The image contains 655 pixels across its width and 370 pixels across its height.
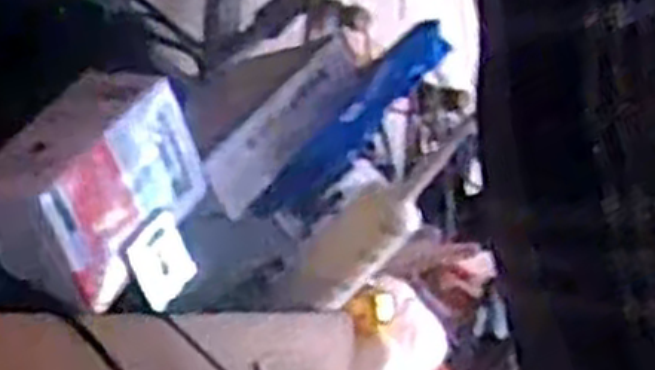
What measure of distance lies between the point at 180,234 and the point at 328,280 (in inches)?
4.32

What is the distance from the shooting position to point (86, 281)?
23.61 inches

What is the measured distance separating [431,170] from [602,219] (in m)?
0.276

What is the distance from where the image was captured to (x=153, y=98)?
0.630 meters

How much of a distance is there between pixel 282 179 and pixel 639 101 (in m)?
0.353

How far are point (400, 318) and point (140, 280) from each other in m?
0.320

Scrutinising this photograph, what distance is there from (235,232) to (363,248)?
7.8 centimetres

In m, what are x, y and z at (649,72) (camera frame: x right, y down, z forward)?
(0.109, -0.038, 0.402)

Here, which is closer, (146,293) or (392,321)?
(146,293)

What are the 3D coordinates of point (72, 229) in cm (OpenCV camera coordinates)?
(-12.9, 2.2, 58.8)

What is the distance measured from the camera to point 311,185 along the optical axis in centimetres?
74.5

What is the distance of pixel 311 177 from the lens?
74.4 centimetres

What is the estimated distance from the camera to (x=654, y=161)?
16.02 inches

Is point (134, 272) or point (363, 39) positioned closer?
point (134, 272)

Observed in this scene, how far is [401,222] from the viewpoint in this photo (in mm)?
702

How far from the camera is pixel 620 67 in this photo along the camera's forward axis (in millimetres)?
407

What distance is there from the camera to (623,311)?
1.415ft

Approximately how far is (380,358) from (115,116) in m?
0.332

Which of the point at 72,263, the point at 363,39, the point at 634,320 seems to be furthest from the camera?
the point at 363,39

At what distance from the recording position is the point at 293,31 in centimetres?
106.1

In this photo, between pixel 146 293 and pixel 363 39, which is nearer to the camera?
pixel 146 293

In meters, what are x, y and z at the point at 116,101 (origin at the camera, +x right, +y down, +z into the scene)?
(-0.110, -0.043, 0.613)

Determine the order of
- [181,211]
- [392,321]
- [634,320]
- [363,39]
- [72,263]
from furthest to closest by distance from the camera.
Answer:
[363,39]
[392,321]
[181,211]
[72,263]
[634,320]
